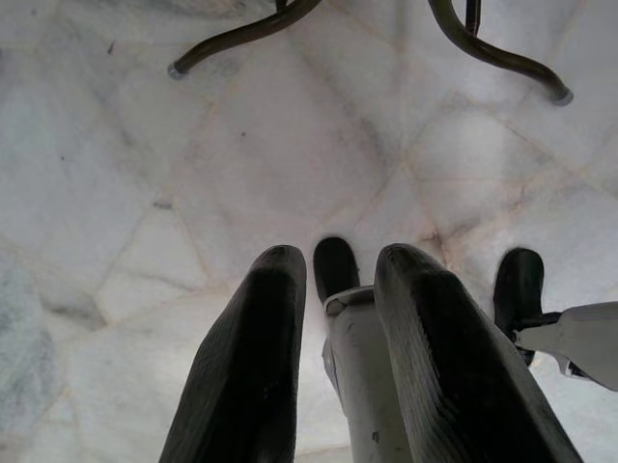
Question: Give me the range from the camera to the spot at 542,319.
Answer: Roughly 0.549 m

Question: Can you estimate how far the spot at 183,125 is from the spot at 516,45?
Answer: Roughly 0.551 m

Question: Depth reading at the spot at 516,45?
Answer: Roughly 0.624 m

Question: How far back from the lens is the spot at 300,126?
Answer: Roughly 0.636 m

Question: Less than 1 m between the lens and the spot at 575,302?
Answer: Yes

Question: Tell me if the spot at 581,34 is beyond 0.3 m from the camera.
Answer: Yes

